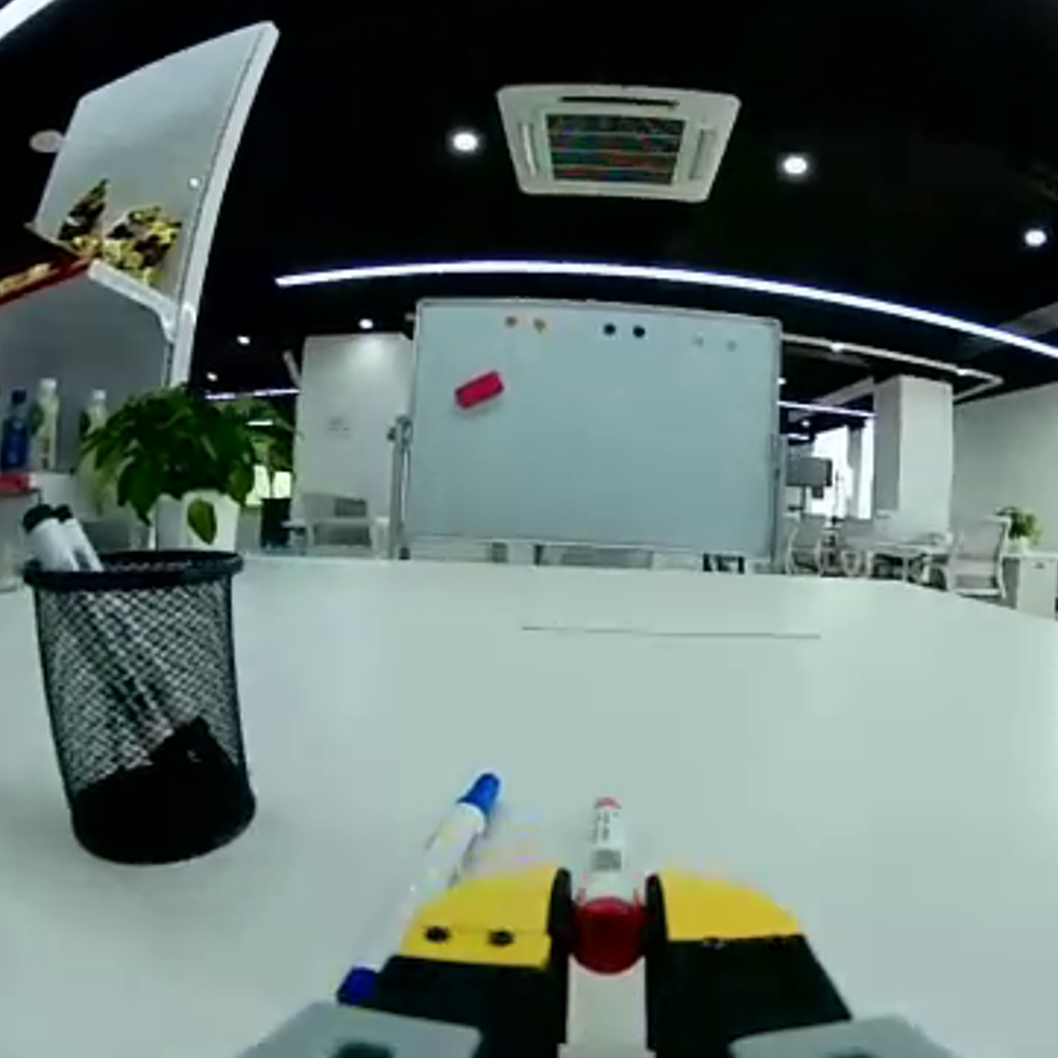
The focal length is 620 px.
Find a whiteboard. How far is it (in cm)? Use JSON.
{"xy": [593, 435], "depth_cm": 140.2}
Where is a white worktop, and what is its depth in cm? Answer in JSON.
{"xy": [968, 810], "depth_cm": 21.9}
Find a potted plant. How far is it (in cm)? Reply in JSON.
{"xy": [171, 458], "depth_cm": 72.8}
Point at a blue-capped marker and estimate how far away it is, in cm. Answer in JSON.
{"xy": [444, 845], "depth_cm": 17.1}
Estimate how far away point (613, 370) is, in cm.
138.6
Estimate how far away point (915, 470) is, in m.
6.23
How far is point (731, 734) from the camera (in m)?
0.32
